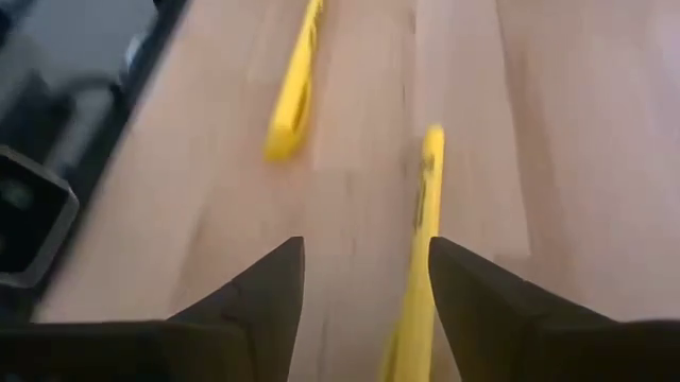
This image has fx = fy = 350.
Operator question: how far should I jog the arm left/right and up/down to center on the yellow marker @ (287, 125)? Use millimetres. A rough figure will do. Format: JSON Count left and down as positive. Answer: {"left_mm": 34, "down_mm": -29}
